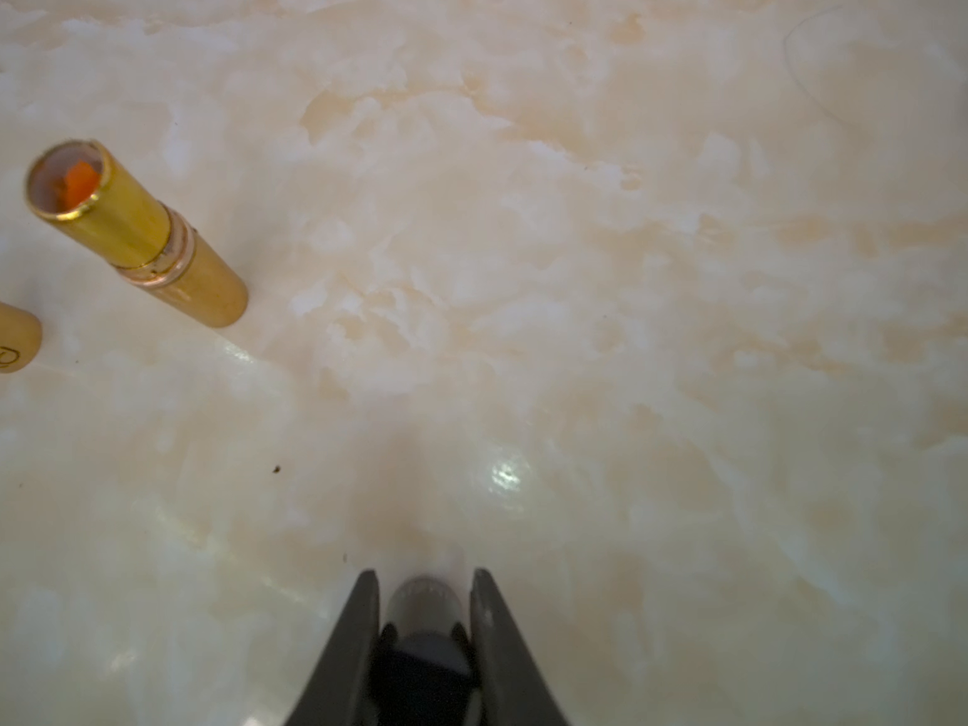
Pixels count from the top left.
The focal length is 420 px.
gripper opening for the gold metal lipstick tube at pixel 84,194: 1.7 cm
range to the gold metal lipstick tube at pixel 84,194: 7.9 cm
